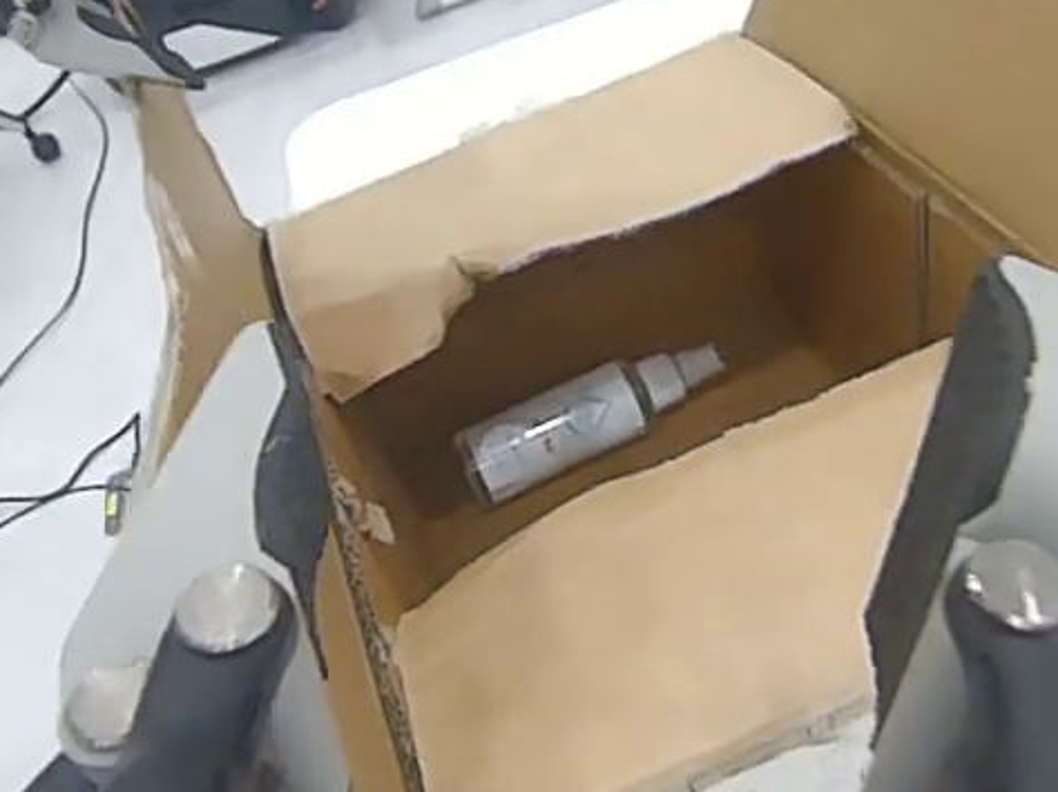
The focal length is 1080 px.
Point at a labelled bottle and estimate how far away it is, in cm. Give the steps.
Location: (603, 409)
Endpoints: (469, 474), (717, 352)
Span in the image = sqrt((717 - 469)^2 + (474 - 352)^2) = 276 px
Real span ≈ 13.7 cm
Depth = focal length * real span / span in the image = 1080 * 13.7 / 276 = 53.6 cm
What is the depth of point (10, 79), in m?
2.496
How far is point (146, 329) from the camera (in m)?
1.719
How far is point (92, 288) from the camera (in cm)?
182.8
